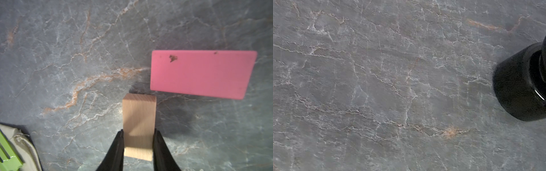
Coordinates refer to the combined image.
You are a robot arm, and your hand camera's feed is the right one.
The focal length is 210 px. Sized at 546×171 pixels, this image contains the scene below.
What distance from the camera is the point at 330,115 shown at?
8.88 inches

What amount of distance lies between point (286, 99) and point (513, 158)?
293 millimetres

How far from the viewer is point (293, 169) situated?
7.54 inches

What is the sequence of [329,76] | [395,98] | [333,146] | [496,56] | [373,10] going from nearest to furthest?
[333,146] → [329,76] → [395,98] → [373,10] → [496,56]

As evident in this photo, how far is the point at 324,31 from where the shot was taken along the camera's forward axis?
0.256 metres

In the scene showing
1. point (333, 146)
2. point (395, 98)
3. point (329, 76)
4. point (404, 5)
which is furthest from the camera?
point (404, 5)

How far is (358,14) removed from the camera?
28.4cm

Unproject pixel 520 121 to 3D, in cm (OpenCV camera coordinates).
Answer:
(14.7, 4.9, 33.1)

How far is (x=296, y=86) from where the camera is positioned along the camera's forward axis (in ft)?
0.723

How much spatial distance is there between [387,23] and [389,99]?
0.332ft

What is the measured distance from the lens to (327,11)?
0.875 feet

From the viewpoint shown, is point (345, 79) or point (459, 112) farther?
point (459, 112)

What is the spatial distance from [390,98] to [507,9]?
0.255 m

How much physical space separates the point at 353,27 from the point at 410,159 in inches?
6.71

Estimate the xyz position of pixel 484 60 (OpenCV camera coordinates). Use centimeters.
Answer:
(10.2, -3.0, 34.2)

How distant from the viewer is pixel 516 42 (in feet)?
1.249

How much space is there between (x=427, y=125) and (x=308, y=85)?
151 millimetres

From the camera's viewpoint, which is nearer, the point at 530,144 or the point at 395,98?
the point at 395,98

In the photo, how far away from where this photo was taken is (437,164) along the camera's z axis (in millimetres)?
260

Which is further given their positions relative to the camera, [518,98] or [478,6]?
[478,6]

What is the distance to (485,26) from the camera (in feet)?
1.202

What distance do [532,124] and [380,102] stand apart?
221mm

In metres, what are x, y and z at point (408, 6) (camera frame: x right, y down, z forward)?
(-0.005, -0.103, 0.321)
